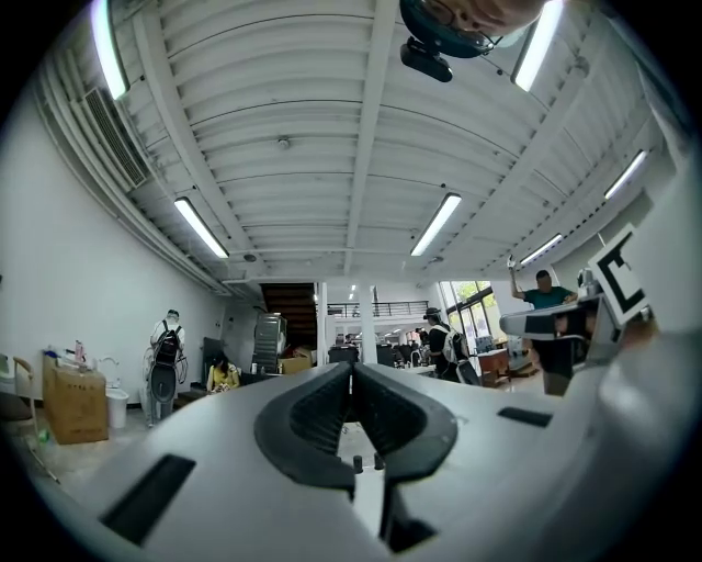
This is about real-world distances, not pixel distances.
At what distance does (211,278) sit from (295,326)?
2442 millimetres

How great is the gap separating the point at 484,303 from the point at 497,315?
76.0cm

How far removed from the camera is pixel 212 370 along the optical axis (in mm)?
1925

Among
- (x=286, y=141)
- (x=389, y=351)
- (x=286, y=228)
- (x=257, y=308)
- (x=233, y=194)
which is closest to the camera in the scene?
(x=286, y=141)

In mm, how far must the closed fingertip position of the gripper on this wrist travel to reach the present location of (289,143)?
1891

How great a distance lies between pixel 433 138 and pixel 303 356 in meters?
3.642

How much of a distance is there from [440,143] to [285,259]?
3066mm

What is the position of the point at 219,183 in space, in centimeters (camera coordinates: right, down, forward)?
(-154.5, -117.4, 152.4)

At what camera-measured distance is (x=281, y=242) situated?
2666mm

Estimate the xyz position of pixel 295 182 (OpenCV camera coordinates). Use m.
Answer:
(-0.614, -1.140, 1.702)

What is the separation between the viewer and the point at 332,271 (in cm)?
344.7

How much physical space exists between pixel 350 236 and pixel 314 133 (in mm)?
1401

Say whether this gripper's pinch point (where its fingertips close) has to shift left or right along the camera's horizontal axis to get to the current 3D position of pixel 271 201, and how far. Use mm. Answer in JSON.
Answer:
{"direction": "left", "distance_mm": 1001}

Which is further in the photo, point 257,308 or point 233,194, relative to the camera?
point 257,308

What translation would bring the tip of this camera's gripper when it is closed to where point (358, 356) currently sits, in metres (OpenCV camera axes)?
(0.182, 1.515, 3.211)

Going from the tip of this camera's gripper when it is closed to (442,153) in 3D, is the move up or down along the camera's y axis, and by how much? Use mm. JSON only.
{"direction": "up", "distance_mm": 1421}

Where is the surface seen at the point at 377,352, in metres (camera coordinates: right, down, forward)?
(0.578, 1.431, 3.162)

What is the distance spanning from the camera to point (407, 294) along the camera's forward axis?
258.45 inches

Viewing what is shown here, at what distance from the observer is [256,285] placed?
12.184ft

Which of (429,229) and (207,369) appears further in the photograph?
(207,369)

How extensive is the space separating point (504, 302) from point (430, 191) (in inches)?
215.39

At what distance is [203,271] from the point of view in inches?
108.56

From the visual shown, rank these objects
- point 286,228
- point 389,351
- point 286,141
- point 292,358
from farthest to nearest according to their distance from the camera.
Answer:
point 389,351, point 292,358, point 286,228, point 286,141

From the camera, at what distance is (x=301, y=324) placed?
4.390m

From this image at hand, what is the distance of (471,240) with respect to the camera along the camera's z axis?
9.171 feet

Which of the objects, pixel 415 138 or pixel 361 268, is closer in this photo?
pixel 415 138

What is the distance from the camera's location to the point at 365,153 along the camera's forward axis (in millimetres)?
1285
